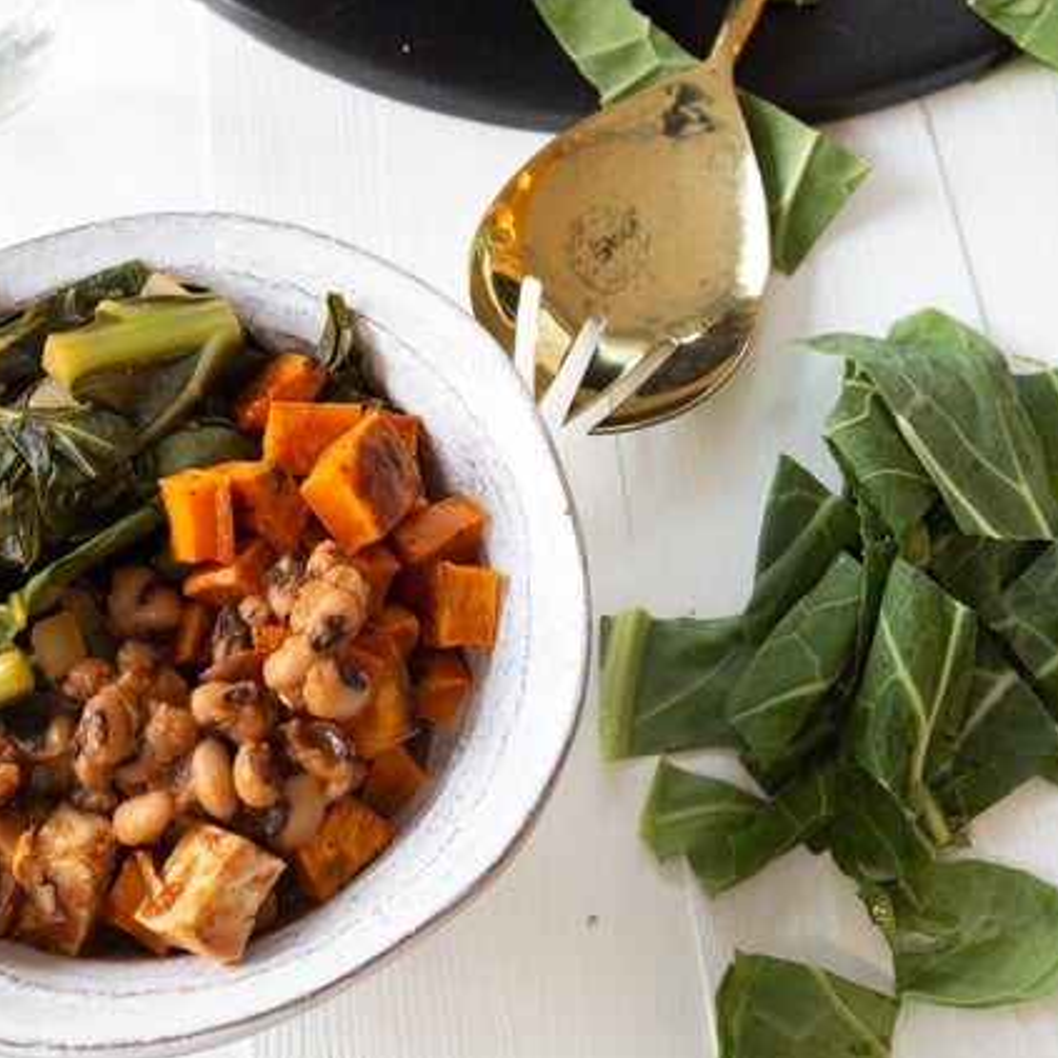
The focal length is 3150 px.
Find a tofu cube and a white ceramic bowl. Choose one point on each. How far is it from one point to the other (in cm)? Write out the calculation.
Tofu cube: pixel (63, 879), depth ≈ 53.5 cm
White ceramic bowl: pixel (438, 821), depth ≈ 53.9 cm
Gap in the image plane ≈ 6.4 cm
Depth gap = 53.9 - 53.5 = 0.4 cm
Total distance = √(gap in the image plane² + depth gap²) = √(6.4² + 0.4²) = 6.4 cm
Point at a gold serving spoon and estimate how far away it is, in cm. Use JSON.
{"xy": [671, 158], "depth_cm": 67.3}
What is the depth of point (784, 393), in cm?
65.5
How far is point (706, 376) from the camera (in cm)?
64.7
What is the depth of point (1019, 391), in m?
0.65
